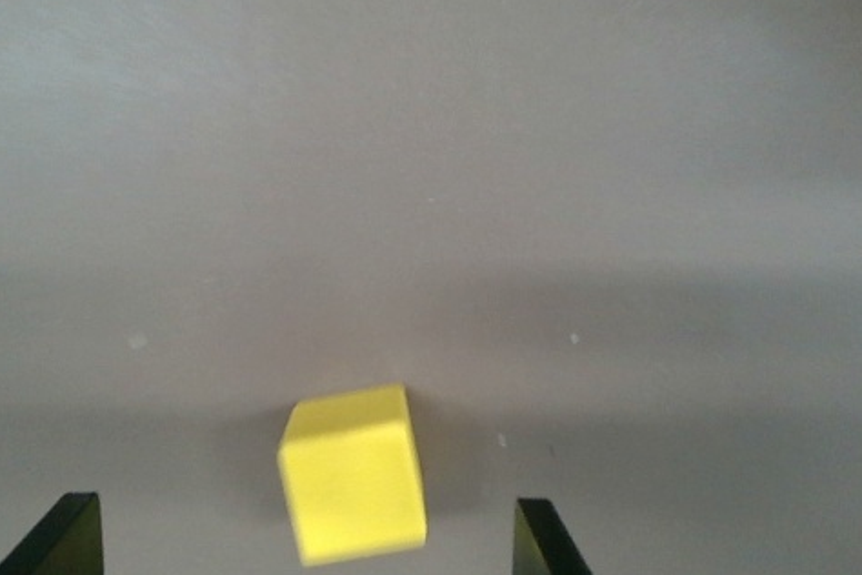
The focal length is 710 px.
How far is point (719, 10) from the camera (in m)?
0.278
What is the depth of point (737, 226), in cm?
29.0
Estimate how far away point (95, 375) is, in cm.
31.2
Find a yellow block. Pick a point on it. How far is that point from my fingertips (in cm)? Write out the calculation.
Where the fingertips would meet: pixel (314, 515), depth ~ 16.4 cm
Yellow block: pixel (355, 472), depth ~ 26.7 cm
Forward = object depth - fingertip depth = 26.7 - 16.4 = 10.3 cm
Right of the fingertips ~ 0.9 cm
Down from the fingertips ~ 2.1 cm
Distance = sqrt(forward**2 + right**2 + down**2) = sqrt(10.3**2 + 0.9**2 + 2.1**2) = 10.6 cm
